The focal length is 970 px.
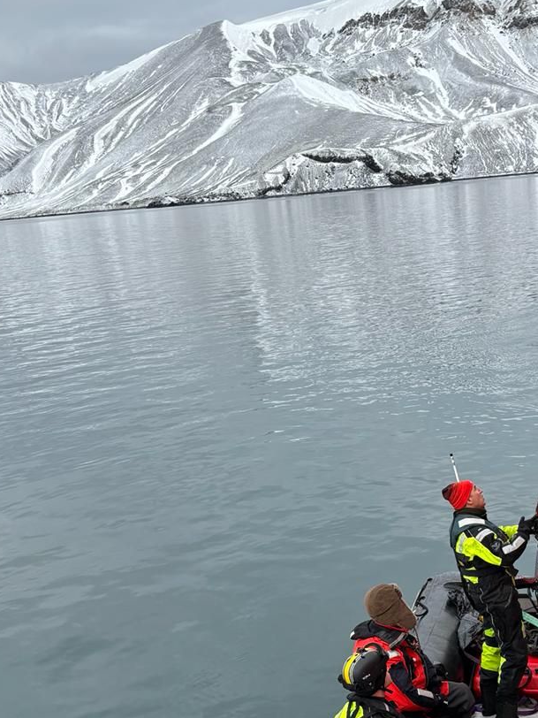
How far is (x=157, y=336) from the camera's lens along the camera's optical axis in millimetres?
32229

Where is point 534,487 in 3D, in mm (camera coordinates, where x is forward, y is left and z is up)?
(14575, -4082, -1959)

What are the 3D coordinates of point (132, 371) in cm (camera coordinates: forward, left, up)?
(2702, 365, -40)

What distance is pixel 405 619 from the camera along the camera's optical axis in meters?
5.84

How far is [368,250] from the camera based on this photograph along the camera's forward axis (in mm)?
55617

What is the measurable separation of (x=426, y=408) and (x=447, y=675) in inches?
483

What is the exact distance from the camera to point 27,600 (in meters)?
12.4

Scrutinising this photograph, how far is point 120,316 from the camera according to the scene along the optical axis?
37.7 meters

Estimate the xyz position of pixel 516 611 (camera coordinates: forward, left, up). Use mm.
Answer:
(7129, -1888, -1918)

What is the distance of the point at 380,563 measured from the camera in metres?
12.5

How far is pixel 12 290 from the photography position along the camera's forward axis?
5281cm

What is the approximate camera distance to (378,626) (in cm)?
587

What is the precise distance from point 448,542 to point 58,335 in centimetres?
2397

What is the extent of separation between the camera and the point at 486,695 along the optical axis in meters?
7.38
